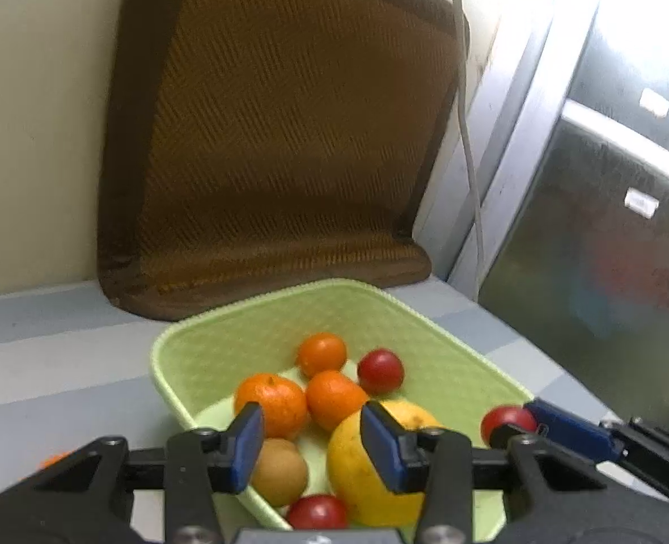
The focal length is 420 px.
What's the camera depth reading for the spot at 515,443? 0.085m
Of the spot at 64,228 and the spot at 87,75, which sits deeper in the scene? The spot at 64,228
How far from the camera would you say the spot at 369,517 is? 0.157m
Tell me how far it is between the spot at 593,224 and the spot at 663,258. 0.098m
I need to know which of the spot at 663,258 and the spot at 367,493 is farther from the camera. The spot at 663,258
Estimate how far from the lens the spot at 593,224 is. 0.438m
